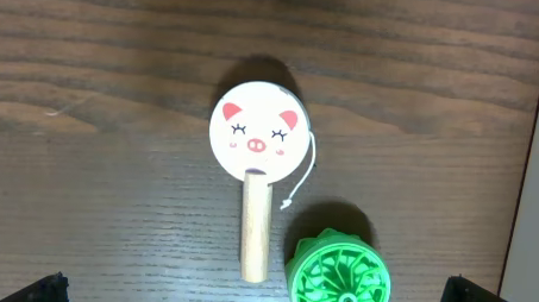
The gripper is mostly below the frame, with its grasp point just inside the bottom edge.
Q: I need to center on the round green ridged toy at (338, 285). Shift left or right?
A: right
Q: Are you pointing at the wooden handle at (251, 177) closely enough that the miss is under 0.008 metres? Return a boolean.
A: false
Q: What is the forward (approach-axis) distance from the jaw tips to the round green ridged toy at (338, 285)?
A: around 0.074 metres
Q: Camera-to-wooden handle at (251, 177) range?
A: around 0.191 metres
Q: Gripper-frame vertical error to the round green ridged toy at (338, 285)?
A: down 0.067 metres
